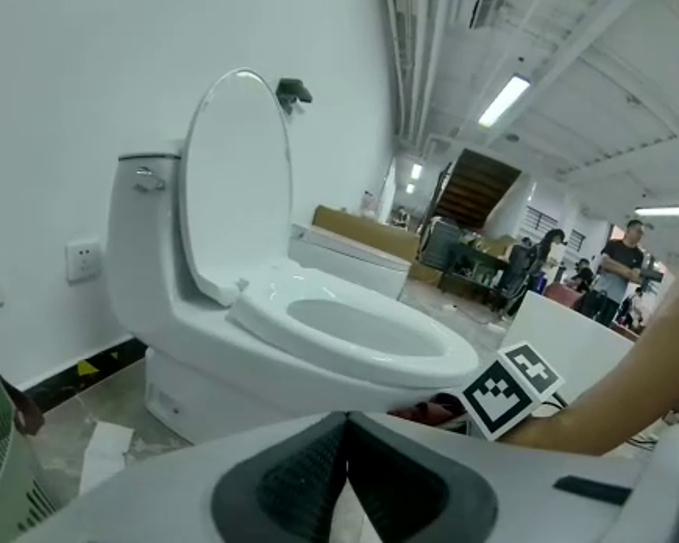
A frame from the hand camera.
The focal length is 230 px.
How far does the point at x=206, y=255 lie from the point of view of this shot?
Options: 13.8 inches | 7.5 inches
13.8 inches
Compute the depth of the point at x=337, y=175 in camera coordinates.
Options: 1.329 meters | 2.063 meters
2.063 meters
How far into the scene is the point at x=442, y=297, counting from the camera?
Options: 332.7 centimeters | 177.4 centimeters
332.7 centimeters
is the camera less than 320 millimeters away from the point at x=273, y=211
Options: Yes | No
No
